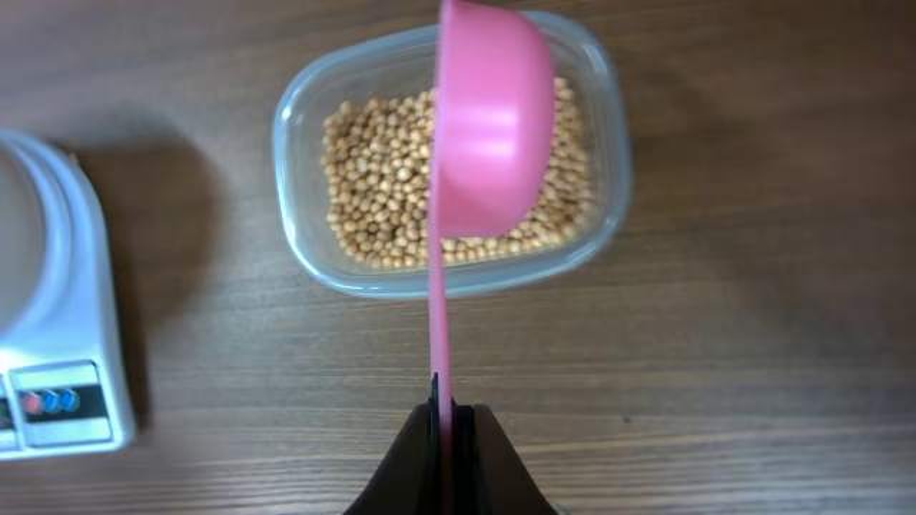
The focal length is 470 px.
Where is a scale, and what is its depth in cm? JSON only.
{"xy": [65, 401], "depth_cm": 30.0}
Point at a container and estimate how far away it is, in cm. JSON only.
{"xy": [379, 69], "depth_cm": 22.1}
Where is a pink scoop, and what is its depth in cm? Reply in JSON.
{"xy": [494, 73], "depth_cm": 9.8}
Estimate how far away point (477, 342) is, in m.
0.28
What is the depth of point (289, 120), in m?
0.22
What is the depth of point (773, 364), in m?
0.25
